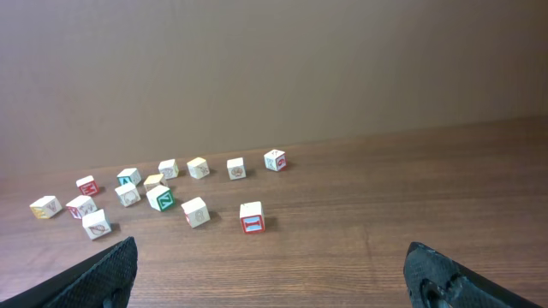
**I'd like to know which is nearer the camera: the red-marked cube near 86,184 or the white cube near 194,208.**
the white cube

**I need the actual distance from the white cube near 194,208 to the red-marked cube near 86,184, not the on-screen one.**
297 mm

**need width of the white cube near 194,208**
31 mm

